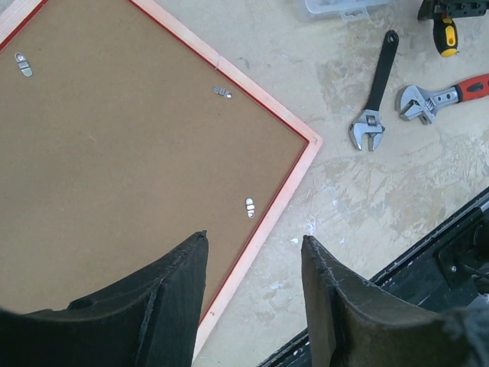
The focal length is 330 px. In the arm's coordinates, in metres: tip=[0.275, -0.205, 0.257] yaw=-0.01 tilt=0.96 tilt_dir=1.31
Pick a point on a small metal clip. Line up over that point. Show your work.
Small metal clip: pixel (23, 64)
Where the gripper would land: (191, 222)
Offset right in the picture ≈ -0.166 m
Offset up in the picture ≈ 0.153 m
Picture right, in the arm's axes = (cos(yaw), sin(yaw)) = (cos(-0.01), sin(-0.01)) = (1.000, -0.010)
Picture up, in the arm's axes = (-sin(yaw), cos(yaw)) = (0.010, 1.000)
Move = offset right · picture right + offset up · picture up = -0.166 · (1.000, -0.010) + 0.153 · (0.010, 1.000) = (-0.164, 0.155) m
Goal = tip + move = (0.275, -0.205) + (-0.164, 0.155) = (0.111, -0.050) m
Distance to move = √((-0.164)² + 0.155²) = 0.226 m
Lined up to begin with (within 0.02 m)? 0.226 ≥ 0.02, so no
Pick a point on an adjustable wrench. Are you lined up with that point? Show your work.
Adjustable wrench: pixel (421, 102)
Where the gripper would land: (191, 222)
Offset right in the picture ≈ 0.327 m
Offset up in the picture ≈ 0.174 m
Picture right, in the arm's axes = (cos(yaw), sin(yaw)) = (cos(-0.01), sin(-0.01)) = (1.000, -0.010)
Picture up, in the arm's axes = (-sin(yaw), cos(yaw)) = (0.010, 1.000)
Move = offset right · picture right + offset up · picture up = 0.327 · (1.000, -0.010) + 0.174 · (0.010, 1.000) = (0.329, 0.171) m
Goal = tip + move = (0.275, -0.205) + (0.329, 0.171) = (0.604, -0.034) m
Distance to move = √(0.329² + 0.171²) = 0.371 m
Lined up (within 0.02 m)? 0.371 ≥ 0.02, so no
